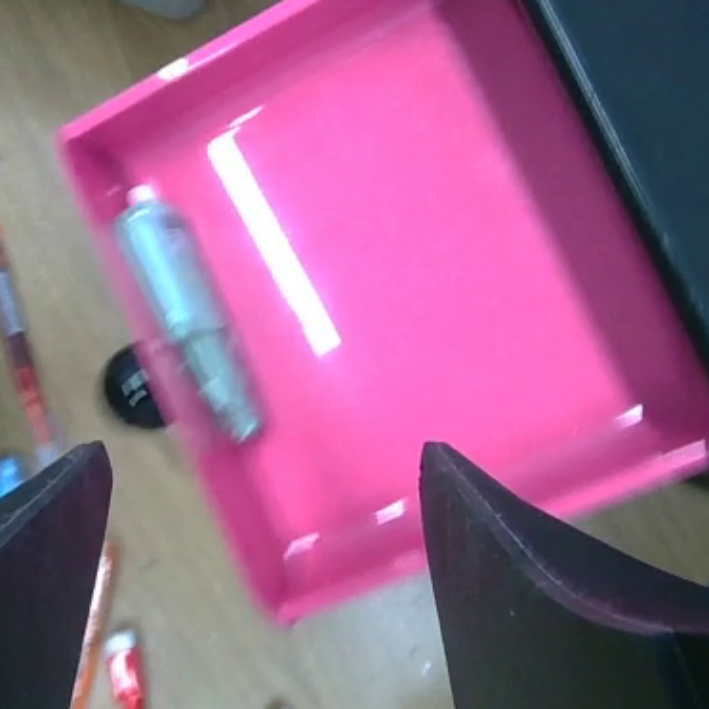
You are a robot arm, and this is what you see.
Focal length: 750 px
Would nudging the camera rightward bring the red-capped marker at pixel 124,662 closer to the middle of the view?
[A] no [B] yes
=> [A]
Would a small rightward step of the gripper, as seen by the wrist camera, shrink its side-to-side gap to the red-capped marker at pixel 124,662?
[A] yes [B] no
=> [B]
